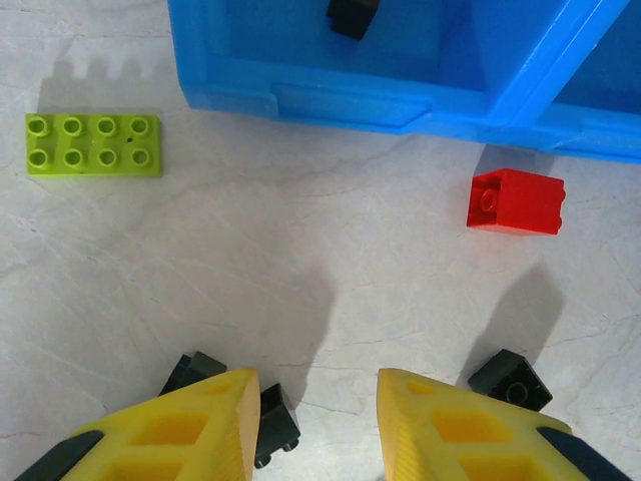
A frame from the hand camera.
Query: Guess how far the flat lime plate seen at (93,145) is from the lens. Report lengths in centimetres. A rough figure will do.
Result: Around 20 centimetres.
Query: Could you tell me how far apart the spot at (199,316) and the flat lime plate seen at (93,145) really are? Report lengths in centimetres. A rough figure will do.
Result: 10 centimetres
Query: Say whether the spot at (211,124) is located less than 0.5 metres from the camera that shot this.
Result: yes
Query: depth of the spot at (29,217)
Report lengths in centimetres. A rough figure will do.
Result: Depth: 20 centimetres.
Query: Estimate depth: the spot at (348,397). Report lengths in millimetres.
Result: I'd estimate 230 millimetres.
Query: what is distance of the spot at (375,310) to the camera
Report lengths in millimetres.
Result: Roughly 233 millimetres from the viewpoint.
